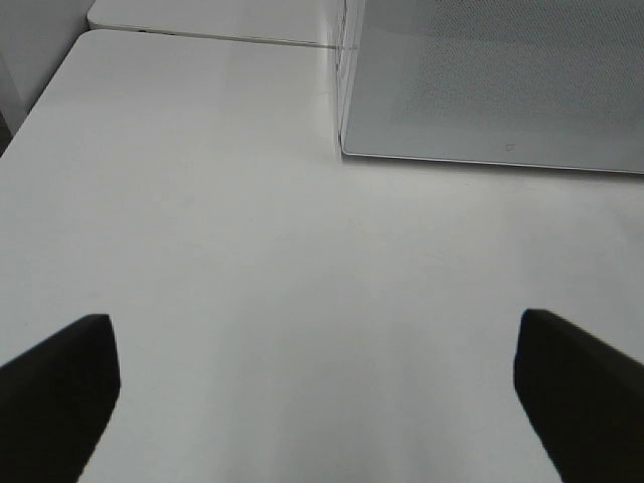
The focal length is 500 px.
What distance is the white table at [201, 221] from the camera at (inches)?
17.9

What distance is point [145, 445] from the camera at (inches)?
12.8

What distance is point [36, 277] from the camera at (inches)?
16.0

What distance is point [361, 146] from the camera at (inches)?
19.4

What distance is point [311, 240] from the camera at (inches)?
17.6

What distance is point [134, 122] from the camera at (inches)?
21.4

